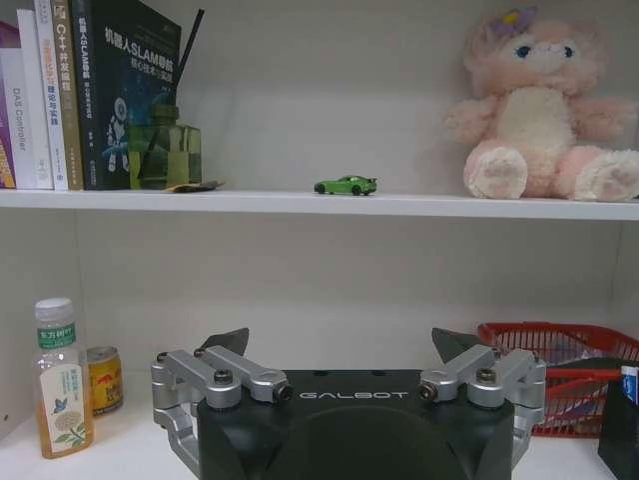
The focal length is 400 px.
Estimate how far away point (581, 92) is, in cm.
55.1
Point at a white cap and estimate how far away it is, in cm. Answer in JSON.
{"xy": [52, 309], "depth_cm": 49.4}
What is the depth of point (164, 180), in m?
0.559
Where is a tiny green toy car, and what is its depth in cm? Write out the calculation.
Pixel: (355, 185)
Edge pixels: (315, 186), (376, 186)
Apparent span = 376 - 315 = 61 px
Real span ≈ 8.1 cm
Distance from the camera = focal length × real span / apparent span = 400 × 8.1 / 61 = 53.1 cm
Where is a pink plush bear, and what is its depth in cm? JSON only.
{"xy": [533, 69], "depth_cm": 53.3}
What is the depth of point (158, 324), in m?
0.728
